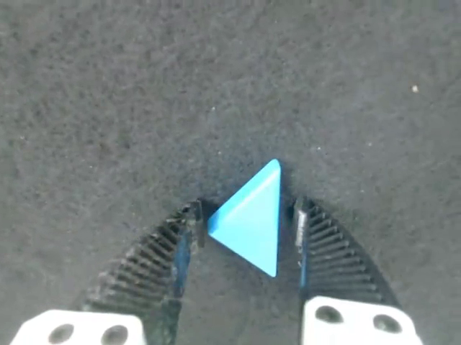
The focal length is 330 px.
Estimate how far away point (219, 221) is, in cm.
11.8
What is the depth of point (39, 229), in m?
0.13
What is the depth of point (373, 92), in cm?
10.0
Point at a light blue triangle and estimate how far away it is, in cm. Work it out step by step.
Pixel: (253, 223)
Edge pixels: (211, 215), (278, 218)
Size in pixels = √((278 − 211)² + (218 − 215)²) = 67 px
Real size ≈ 2.5 cm
Depth = focal length × real size ÷ size in pixels = 330 × 2.5 ÷ 67 = 12.3 cm
